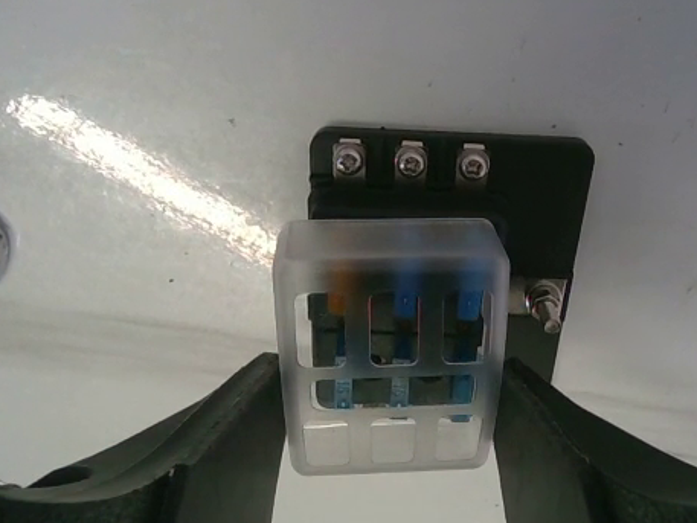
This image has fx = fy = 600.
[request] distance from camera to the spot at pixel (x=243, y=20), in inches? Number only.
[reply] 5.7
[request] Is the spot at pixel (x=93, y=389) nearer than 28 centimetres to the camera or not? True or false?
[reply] true
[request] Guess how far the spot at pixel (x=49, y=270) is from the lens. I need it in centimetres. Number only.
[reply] 17.9
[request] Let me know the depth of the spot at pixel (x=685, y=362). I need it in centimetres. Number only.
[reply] 17.2
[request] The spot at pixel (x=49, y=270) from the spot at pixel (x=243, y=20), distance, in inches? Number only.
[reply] 3.6
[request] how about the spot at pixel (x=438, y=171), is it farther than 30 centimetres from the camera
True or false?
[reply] false
